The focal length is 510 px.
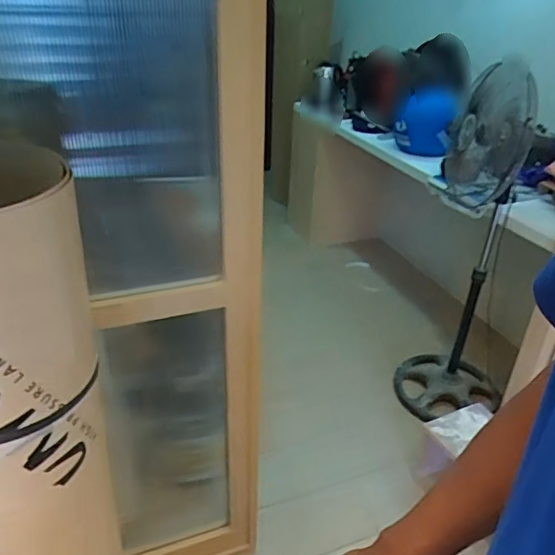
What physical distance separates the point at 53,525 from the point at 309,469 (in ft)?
3.650

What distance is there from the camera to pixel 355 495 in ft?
5.534

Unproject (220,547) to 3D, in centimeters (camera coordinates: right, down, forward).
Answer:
(-16.1, 76.0, 143.5)

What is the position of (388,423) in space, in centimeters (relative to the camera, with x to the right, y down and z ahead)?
(39.7, 52.2, 181.6)

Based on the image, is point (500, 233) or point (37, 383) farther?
point (500, 233)

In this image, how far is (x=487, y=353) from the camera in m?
2.002

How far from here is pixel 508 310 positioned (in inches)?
72.89

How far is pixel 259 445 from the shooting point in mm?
1633

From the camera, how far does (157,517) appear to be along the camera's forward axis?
156.4cm

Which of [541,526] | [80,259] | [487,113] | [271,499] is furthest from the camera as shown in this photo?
[271,499]

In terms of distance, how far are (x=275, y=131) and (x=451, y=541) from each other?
2.208 m

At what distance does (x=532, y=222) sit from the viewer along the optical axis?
1.671 meters

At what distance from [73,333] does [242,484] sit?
3.669 feet

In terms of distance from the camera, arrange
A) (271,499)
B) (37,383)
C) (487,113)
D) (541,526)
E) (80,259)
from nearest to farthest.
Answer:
1. (541,526)
2. (37,383)
3. (80,259)
4. (487,113)
5. (271,499)

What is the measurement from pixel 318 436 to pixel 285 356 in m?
0.341

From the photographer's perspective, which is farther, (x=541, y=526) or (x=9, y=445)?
(x=9, y=445)

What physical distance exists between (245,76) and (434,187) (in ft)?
3.884

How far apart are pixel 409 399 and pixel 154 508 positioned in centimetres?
102.8

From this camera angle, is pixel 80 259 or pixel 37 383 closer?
pixel 37 383

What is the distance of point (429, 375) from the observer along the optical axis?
2.031m

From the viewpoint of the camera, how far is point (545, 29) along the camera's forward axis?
1477mm

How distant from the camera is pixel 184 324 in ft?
4.307

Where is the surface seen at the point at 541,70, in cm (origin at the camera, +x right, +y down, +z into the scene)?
(78.3, -61.3, 150.7)
